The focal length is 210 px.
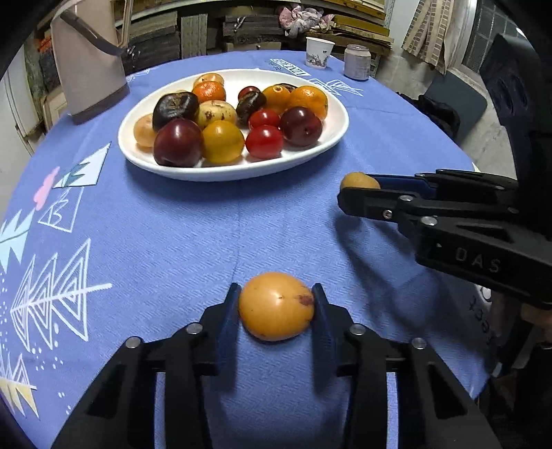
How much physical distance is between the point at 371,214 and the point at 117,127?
0.355m

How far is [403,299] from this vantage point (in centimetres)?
13.0

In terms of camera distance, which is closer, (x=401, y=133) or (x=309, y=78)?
(x=401, y=133)

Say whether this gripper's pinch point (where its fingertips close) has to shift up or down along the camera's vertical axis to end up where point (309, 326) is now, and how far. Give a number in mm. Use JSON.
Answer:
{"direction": "down", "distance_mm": 20}

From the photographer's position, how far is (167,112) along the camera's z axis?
0.138 m

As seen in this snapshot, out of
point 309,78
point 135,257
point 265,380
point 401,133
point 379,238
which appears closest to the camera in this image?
point 265,380

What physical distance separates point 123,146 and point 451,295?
316 mm

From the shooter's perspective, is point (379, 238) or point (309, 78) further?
point (309, 78)

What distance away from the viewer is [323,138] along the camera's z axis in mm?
193

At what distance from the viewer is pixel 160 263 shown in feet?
0.431

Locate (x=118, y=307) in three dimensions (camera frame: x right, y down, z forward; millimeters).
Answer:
(-109, 50, 110)

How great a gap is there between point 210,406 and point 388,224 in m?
0.188

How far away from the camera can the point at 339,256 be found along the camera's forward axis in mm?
145

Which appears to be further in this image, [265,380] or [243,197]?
[243,197]

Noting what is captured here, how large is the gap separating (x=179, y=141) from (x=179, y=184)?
0.182ft

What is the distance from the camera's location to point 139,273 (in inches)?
4.93

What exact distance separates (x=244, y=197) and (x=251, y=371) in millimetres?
125

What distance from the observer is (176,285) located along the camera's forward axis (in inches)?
4.91

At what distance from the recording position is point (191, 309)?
118 millimetres

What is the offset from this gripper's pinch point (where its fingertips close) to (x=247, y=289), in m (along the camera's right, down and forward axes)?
(-0.015, -0.006, -0.021)

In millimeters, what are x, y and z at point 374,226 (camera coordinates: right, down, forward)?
(80, -7, 162)

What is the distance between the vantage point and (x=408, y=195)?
0.094m

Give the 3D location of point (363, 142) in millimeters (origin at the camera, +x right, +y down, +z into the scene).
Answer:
(107, -113, 227)

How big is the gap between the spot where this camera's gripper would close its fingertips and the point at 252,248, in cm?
3.3

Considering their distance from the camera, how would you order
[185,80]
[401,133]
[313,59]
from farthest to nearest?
[313,59] → [401,133] → [185,80]

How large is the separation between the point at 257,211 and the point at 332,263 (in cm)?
6.7

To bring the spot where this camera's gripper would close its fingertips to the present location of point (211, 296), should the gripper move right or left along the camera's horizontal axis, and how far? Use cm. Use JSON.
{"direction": "left", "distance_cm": 4.0}
